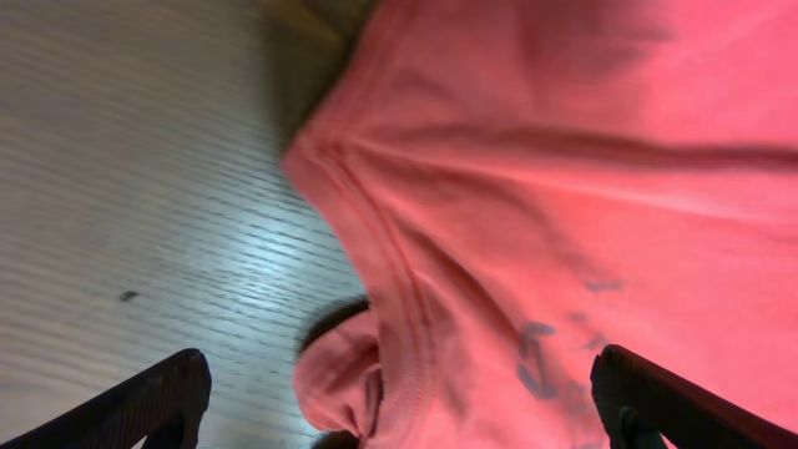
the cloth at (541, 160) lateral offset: right: 6 centimeters
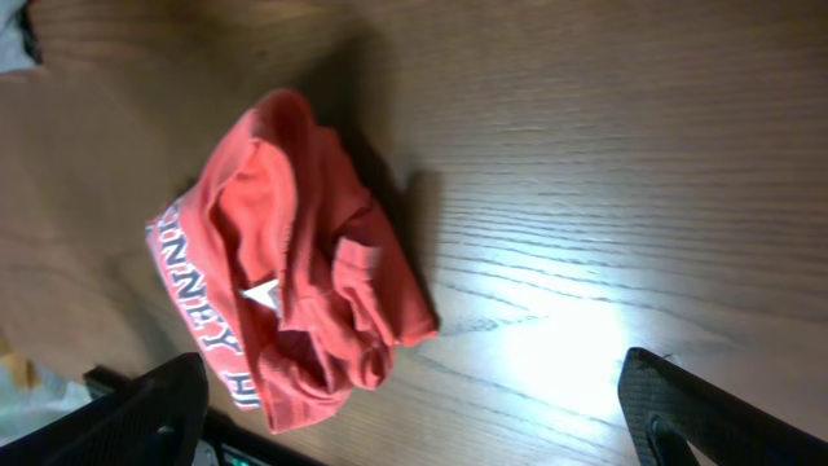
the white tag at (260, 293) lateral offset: left: 9 centimeters
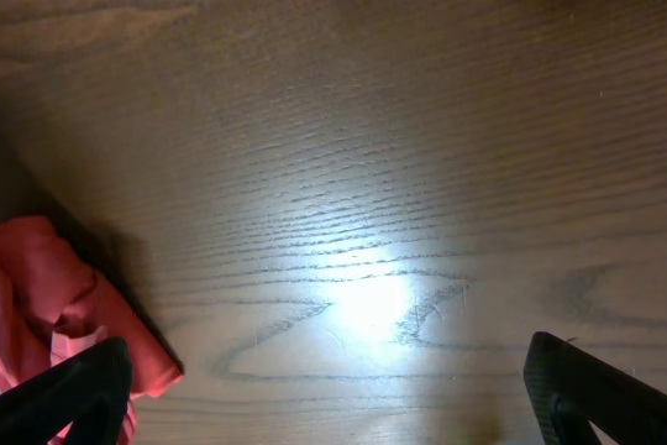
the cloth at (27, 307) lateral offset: left: 18 centimeters
